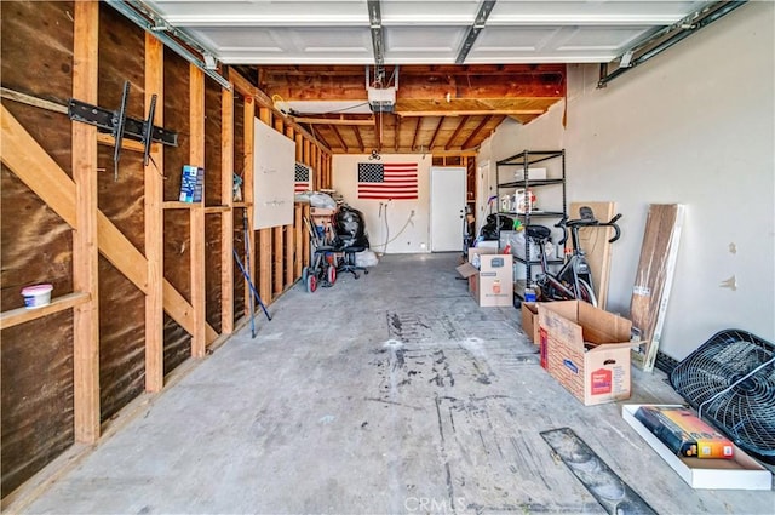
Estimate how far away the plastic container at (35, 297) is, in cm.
134.3
